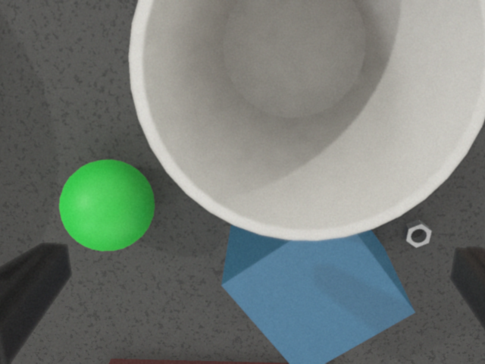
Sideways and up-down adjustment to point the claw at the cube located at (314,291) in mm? 19 millimetres right, 43 millimetres down
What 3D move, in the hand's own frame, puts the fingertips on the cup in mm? 20 millimetres right, 13 millimetres up, 100 millimetres forward
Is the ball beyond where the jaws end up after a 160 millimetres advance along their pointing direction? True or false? false
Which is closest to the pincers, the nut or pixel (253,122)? pixel (253,122)
